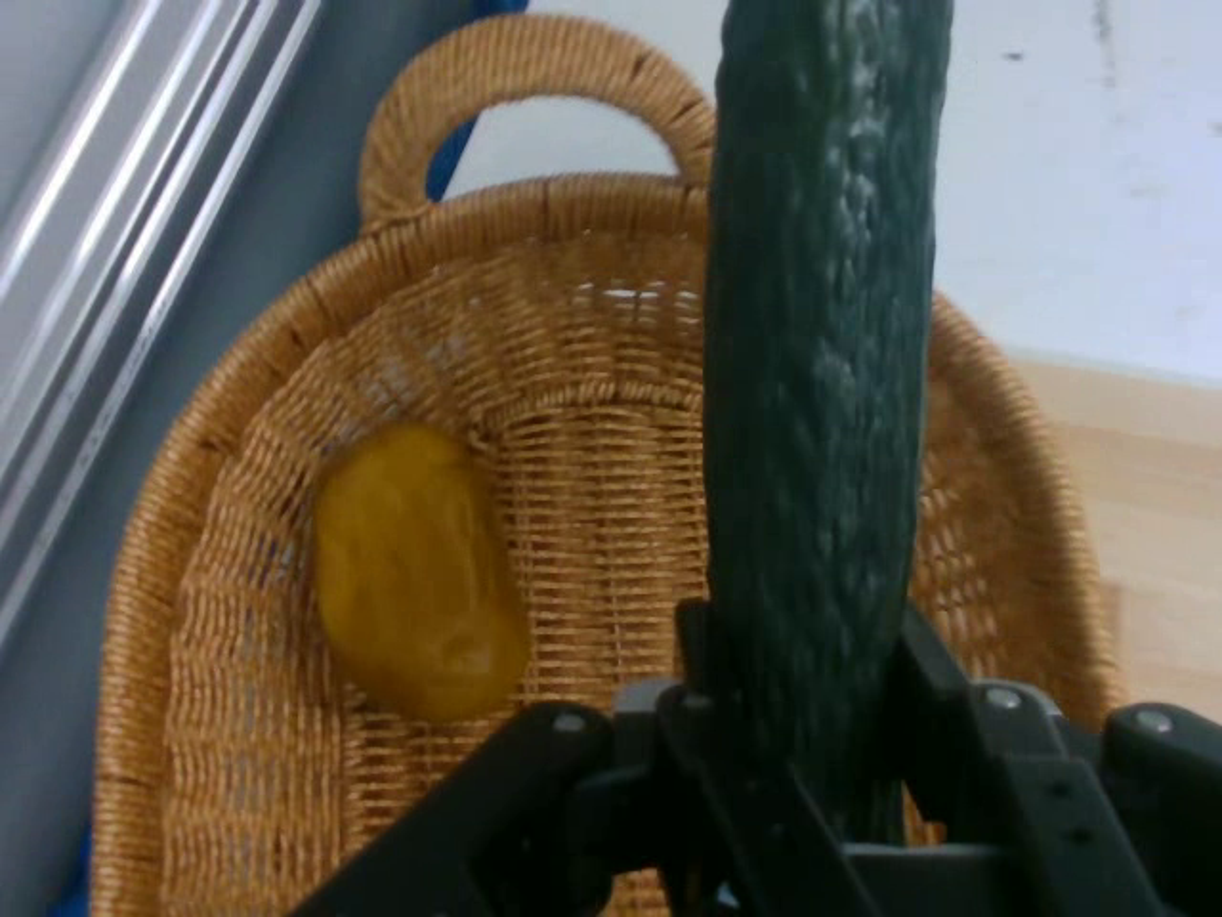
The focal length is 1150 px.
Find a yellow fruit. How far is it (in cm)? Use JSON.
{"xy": [422, 612], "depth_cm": 32.8}
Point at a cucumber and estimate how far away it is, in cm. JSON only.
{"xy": [829, 85], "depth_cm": 13.9}
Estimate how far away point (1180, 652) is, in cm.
35.5
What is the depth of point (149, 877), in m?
0.31
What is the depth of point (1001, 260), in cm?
39.7
